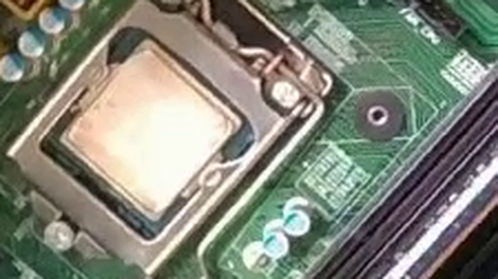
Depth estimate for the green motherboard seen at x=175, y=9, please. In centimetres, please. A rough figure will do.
20 centimetres or so.
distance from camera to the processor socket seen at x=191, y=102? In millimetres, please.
The depth is 204 millimetres.
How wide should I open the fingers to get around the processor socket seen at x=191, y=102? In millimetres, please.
Somewhere near 67 millimetres.
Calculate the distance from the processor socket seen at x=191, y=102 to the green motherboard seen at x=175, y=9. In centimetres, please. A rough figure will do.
2 centimetres or so.
